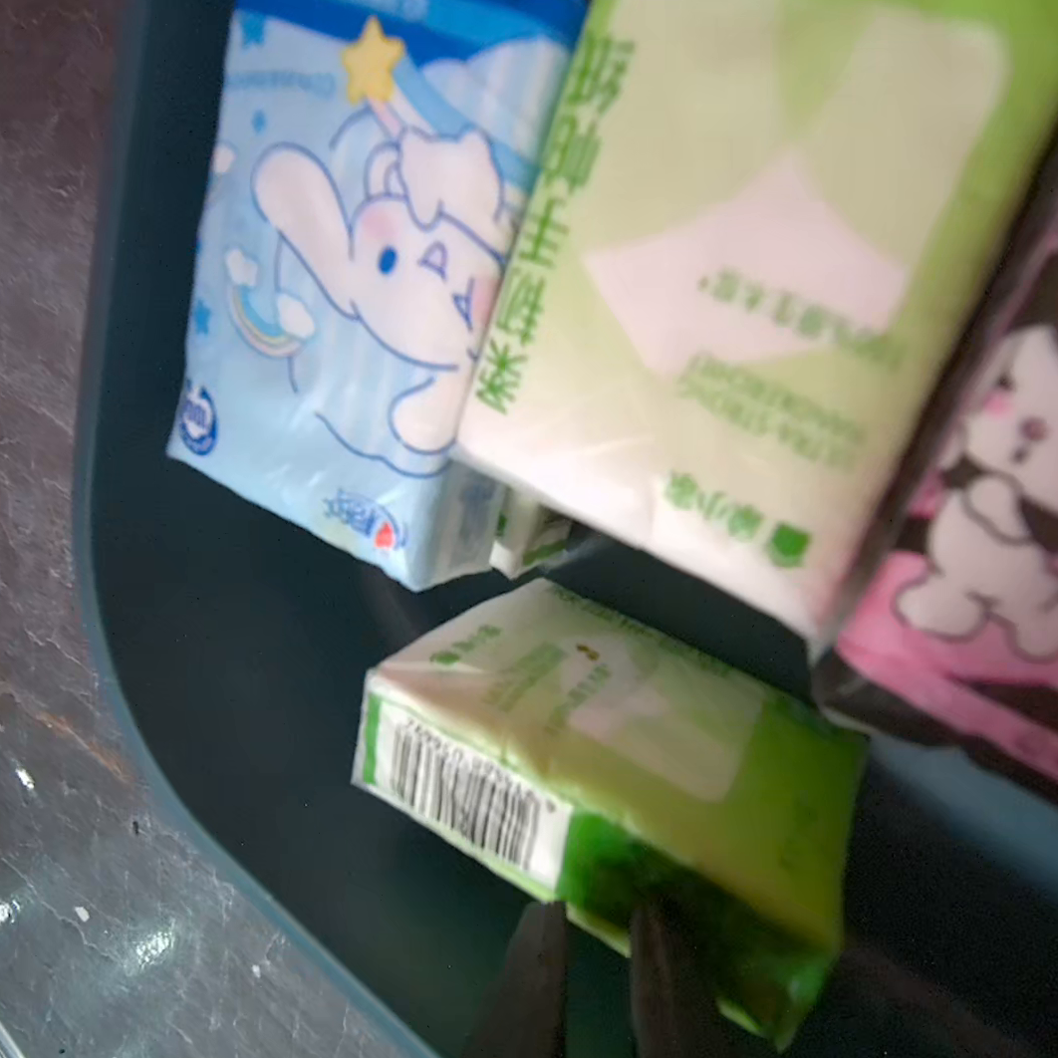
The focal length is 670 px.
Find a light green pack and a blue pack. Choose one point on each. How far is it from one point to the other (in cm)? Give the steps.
Light green pack: pixel (597, 759), depth ≈ 9.8 cm
Blue pack: pixel (392, 87), depth ≈ 8.2 cm
Difference across the image ≈ 8.5 cm
Depth difference = 9.8 − 8.2 = 1.6 cm
Distance = √(difference across the image² + depth difference²) = √(8.5² + 1.6²) = 8.6 cm
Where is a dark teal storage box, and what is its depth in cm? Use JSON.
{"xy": [1015, 970], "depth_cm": 12.2}
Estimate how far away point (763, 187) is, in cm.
6.7
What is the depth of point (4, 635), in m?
0.26
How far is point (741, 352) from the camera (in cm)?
7.0
